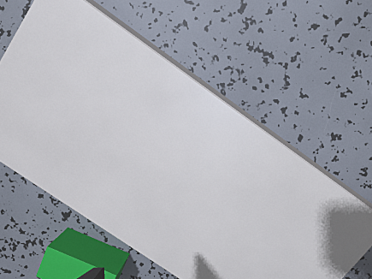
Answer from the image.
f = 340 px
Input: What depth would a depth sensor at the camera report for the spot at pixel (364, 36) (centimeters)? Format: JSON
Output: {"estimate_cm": 19.0}
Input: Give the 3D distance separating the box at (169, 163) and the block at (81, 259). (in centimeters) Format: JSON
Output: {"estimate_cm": 8.5}
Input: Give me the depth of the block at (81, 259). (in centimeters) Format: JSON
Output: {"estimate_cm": 22.5}
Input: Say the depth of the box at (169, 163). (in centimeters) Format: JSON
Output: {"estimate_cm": 20.1}
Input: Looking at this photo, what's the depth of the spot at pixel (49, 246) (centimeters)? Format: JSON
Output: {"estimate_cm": 22.5}
